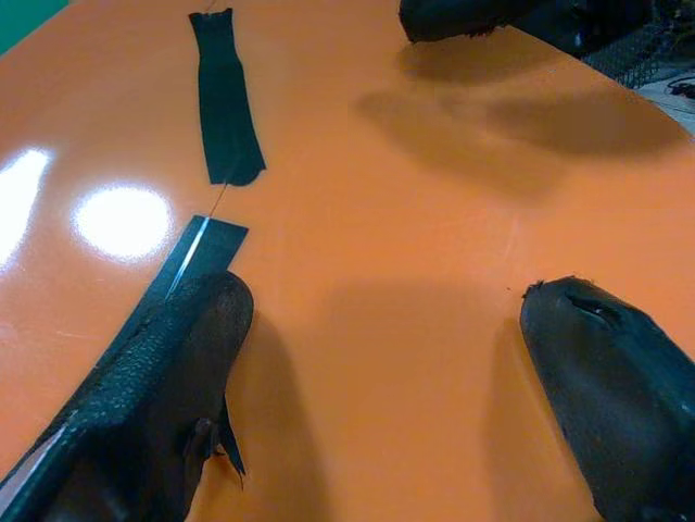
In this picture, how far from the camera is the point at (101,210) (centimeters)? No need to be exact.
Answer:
About 13 centimeters.
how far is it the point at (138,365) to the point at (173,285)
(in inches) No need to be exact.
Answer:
Roughly 2 inches in a straight line.
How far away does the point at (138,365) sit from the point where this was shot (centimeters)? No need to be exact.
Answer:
I'd say 6 centimeters.
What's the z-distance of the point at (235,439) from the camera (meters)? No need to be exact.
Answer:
About 0.10 meters.
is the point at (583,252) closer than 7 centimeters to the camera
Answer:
No.
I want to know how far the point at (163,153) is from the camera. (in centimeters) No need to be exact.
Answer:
Somewhere near 14 centimeters.
